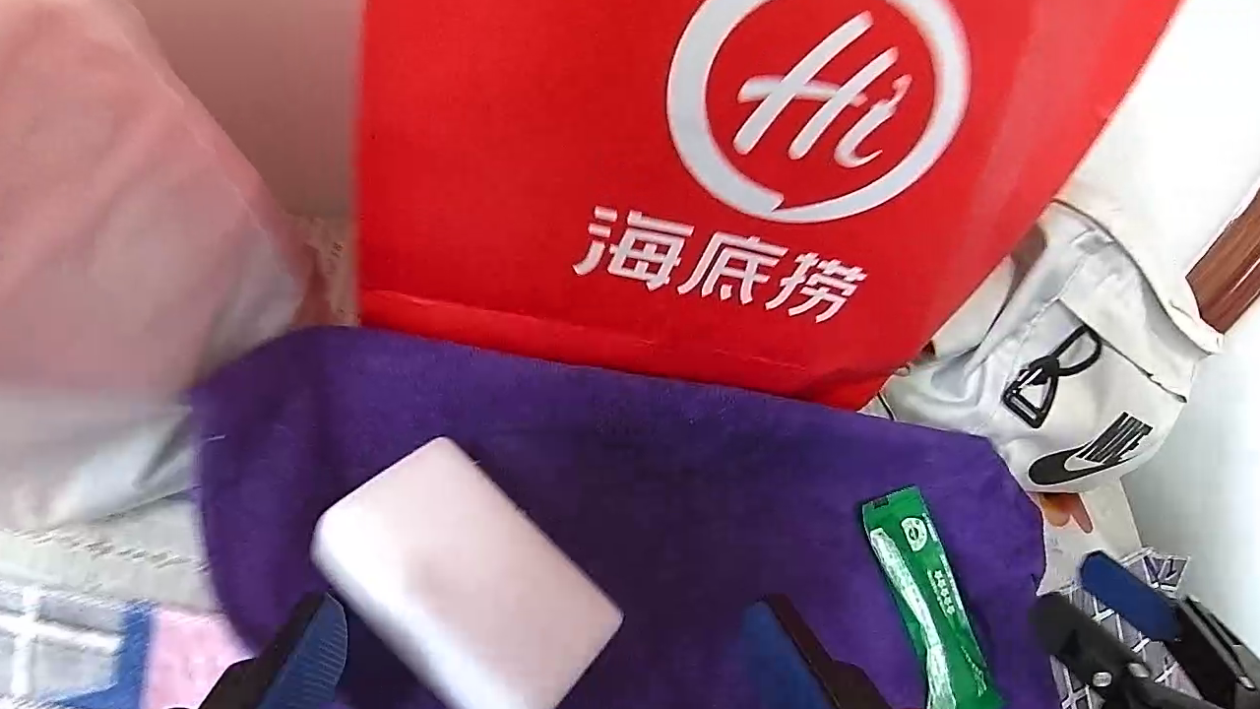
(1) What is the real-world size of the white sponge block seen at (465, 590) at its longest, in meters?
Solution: My estimate is 0.080 meters.
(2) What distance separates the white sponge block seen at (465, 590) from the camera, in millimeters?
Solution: I'd say 158 millimeters.
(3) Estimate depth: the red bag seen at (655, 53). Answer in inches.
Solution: 4.6 inches from the camera.
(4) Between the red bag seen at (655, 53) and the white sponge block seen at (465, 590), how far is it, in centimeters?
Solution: Somewhere around 14.3 centimeters.
